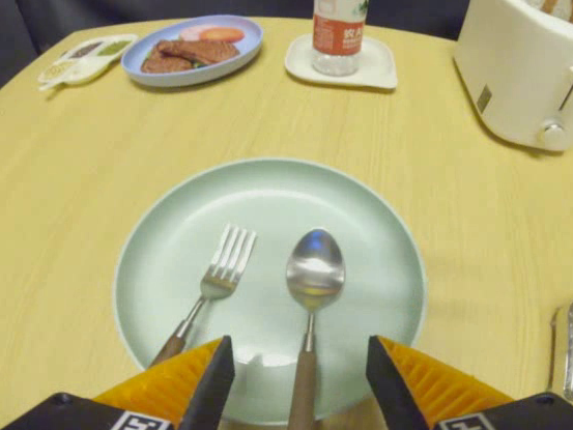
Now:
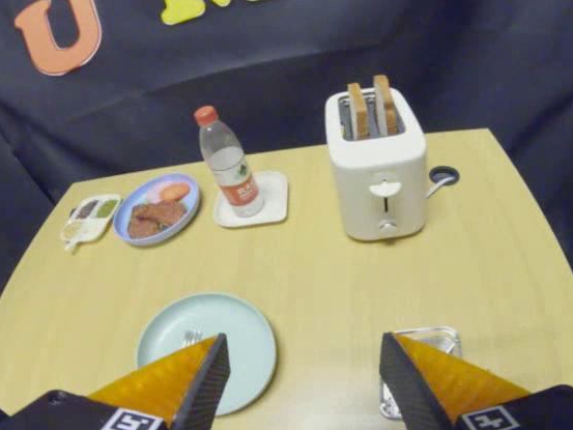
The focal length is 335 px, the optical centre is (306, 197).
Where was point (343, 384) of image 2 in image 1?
[507, 343]
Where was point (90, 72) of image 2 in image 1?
out of view
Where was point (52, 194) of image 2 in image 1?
[42, 47]
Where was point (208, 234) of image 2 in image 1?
[272, 86]
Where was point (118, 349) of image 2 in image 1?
[79, 248]
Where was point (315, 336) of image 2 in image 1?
[464, 259]
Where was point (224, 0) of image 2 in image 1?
out of view
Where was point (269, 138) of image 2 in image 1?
hidden
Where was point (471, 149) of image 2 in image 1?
out of view
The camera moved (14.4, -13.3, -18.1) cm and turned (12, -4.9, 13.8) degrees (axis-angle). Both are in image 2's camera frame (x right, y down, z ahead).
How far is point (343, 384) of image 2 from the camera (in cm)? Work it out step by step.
Match in image 1: (507, 343)
Lens distortion: too large to triangulate
Depth by eye ≈ 32.7 cm
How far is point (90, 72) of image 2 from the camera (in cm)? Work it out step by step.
Match in image 1: out of view, so can't triangulate
Depth by eye ≈ 70.6 cm
